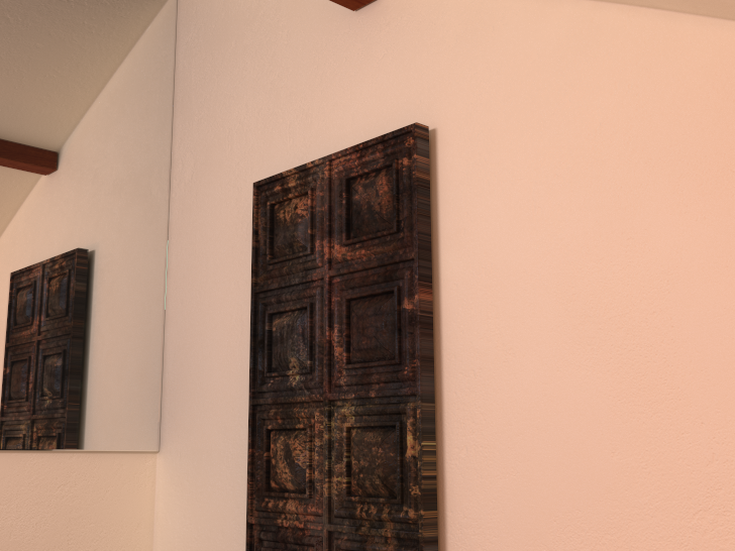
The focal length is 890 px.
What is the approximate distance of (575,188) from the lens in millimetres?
1877

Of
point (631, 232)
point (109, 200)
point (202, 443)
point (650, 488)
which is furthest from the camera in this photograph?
point (109, 200)

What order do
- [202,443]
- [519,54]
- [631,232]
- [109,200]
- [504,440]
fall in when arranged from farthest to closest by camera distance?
[109,200], [202,443], [519,54], [504,440], [631,232]

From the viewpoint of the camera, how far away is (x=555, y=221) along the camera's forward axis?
1897 mm

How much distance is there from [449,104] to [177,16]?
1492 millimetres

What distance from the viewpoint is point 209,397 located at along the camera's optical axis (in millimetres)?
2705

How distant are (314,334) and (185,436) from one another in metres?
0.72

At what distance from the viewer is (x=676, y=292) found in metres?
1.68

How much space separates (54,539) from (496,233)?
1608 mm

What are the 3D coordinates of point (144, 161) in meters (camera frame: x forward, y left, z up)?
(3.02, 0.76, 0.39)

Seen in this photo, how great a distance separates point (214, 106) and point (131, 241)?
52 cm

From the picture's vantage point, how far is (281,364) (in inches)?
93.7

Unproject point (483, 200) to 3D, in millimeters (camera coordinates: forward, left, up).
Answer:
(2049, -260, 169)

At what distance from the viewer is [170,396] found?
9.40 ft

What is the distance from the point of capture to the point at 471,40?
217 cm

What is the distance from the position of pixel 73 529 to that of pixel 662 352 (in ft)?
6.00

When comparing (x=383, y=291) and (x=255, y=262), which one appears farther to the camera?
(x=255, y=262)

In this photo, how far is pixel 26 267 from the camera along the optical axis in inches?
104

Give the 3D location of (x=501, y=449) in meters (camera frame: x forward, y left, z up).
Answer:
(1.90, -0.28, -0.37)

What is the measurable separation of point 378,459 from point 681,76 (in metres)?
1.03

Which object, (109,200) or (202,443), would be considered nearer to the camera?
(202,443)

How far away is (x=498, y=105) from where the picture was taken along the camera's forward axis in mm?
2071

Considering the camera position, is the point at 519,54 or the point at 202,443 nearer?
the point at 519,54
